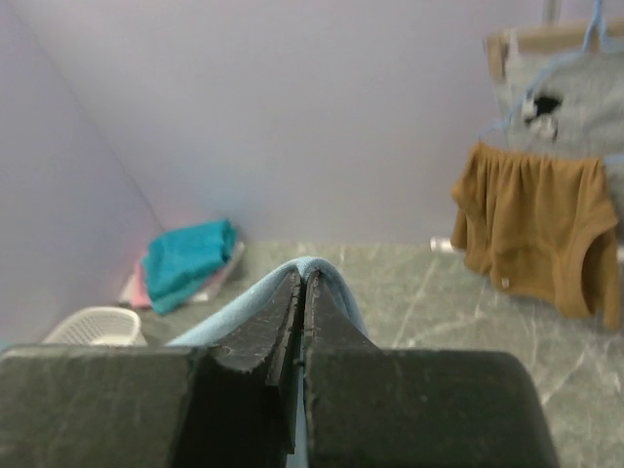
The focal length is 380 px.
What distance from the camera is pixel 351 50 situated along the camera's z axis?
0.664 meters

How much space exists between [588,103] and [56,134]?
1.029 m

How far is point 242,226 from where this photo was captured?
1.062 meters

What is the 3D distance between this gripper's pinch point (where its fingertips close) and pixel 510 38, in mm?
471

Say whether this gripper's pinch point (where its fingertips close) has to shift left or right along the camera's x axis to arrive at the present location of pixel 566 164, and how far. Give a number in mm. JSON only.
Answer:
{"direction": "right", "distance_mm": 309}

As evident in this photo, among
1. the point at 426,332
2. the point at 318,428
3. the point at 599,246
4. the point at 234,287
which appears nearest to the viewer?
the point at 318,428

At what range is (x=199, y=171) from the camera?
974mm

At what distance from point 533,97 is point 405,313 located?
0.447 meters

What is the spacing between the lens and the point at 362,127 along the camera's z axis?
0.757m

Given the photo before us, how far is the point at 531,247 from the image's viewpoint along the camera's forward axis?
0.590 m

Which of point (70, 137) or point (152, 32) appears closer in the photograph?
point (152, 32)

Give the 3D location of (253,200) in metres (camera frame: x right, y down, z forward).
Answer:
(-0.168, -0.081, 0.980)

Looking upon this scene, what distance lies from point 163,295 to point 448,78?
771 mm

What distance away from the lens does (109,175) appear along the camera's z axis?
1013mm

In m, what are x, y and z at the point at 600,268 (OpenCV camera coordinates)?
(0.369, 0.048, 0.500)

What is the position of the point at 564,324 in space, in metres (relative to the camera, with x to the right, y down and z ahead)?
(0.422, 0.160, 0.657)

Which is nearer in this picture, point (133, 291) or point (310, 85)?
point (310, 85)

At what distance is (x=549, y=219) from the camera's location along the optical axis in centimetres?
53.0

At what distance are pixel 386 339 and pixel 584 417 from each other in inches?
12.51

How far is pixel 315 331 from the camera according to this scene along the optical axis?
86 mm

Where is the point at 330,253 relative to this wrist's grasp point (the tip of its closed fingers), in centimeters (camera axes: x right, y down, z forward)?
(3.0, 3.6, 80.0)

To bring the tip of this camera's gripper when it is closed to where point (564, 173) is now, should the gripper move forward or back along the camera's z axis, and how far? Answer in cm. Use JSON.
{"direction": "forward", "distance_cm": 31.9}

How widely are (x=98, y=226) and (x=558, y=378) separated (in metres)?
1.052

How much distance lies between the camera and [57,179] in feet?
2.914

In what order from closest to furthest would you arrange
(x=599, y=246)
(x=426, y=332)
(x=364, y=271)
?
(x=599, y=246)
(x=426, y=332)
(x=364, y=271)

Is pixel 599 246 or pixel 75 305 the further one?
pixel 75 305

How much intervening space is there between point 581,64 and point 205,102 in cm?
68.4
